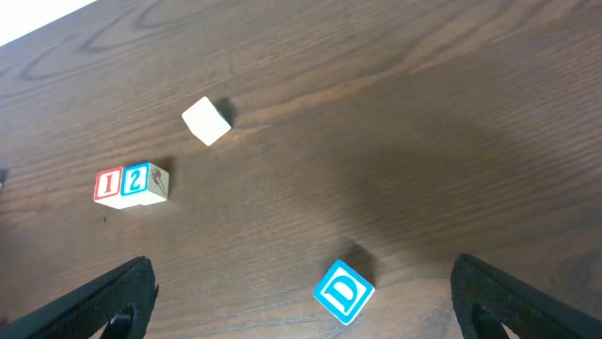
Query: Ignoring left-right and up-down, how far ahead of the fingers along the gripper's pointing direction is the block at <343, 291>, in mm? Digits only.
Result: 76
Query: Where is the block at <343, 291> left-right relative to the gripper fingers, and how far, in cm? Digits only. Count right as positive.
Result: 2.9
